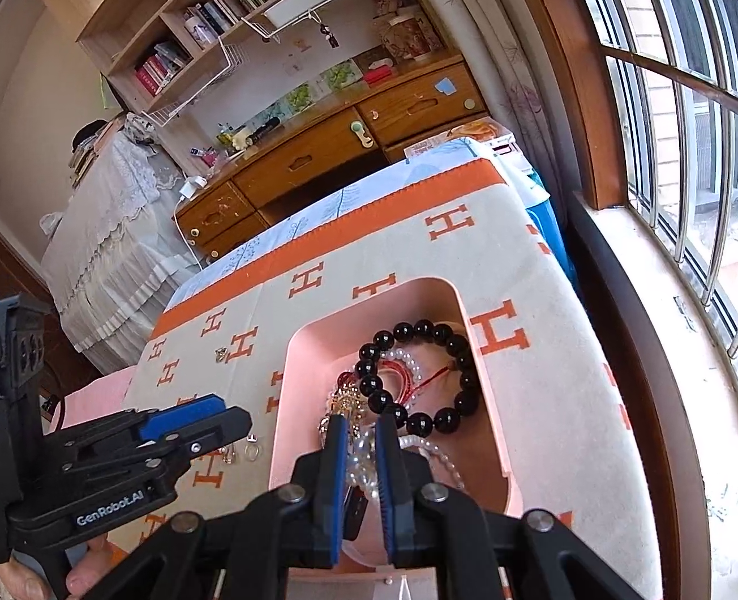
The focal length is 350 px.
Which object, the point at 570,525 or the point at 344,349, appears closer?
the point at 570,525

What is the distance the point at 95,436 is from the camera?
145mm

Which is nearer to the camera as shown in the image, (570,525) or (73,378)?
(570,525)

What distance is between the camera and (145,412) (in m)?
0.178

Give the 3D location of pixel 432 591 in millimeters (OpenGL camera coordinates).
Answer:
(35, -149, -129)

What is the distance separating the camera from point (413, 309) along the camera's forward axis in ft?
0.808

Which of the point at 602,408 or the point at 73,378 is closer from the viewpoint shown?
the point at 602,408

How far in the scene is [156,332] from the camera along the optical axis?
1.955 feet

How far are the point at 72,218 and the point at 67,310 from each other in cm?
70.9

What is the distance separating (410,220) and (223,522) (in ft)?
1.160

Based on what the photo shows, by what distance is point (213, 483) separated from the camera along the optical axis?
0.256m

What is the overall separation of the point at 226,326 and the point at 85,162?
1633 mm

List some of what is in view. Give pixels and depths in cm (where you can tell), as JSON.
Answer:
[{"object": "bookshelf", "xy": [222, 7]}, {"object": "black bead bracelet", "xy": [449, 341]}, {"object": "pink box", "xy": [294, 396], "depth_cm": 22.7}, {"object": "clear bead necklace", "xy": [363, 462]}]

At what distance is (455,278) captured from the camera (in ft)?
0.925

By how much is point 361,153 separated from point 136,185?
99.4 cm

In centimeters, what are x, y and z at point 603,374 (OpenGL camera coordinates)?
(13.7, -4.0, -16.5)

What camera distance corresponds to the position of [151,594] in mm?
37

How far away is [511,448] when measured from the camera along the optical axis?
16.7cm
